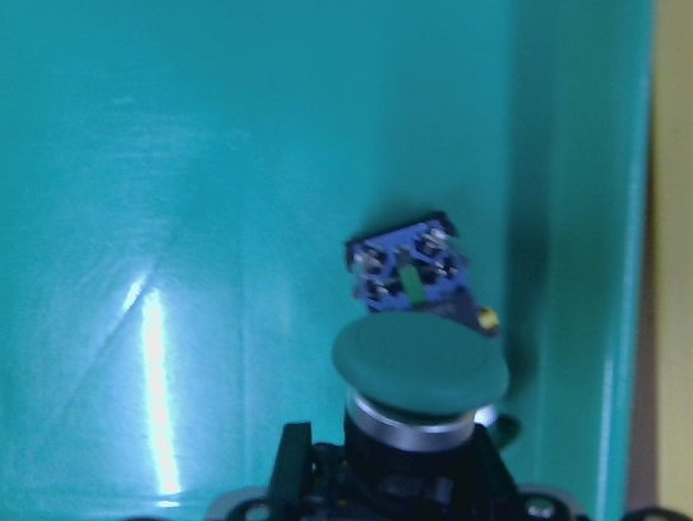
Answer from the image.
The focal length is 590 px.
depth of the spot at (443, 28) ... 19.3 cm
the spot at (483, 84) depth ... 19.5 cm
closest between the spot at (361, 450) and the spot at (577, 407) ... The spot at (361, 450)
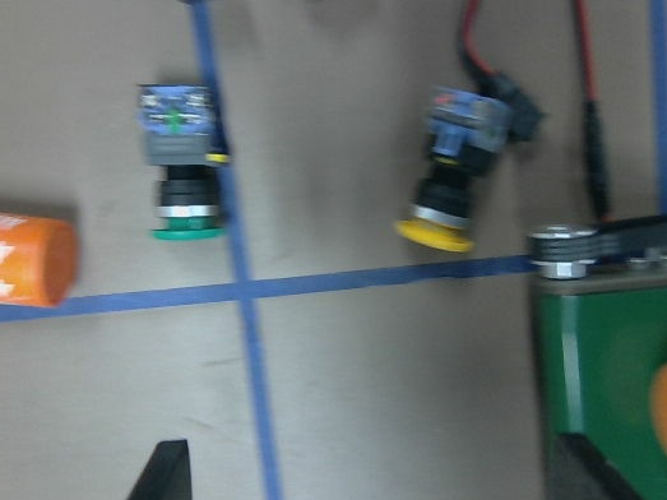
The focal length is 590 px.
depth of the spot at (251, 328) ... 33.6 cm
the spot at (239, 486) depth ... 35.2 cm
